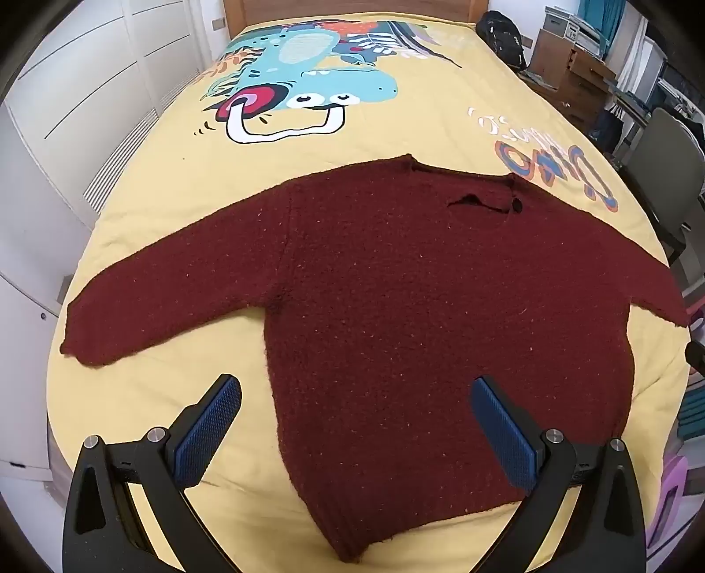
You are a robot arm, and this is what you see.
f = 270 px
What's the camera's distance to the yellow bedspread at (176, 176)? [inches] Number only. 16.3
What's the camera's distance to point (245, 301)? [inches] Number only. 10.9
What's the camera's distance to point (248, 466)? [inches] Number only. 8.6
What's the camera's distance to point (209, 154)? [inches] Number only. 17.1
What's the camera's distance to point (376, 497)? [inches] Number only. 8.0
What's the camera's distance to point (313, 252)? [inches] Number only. 11.8
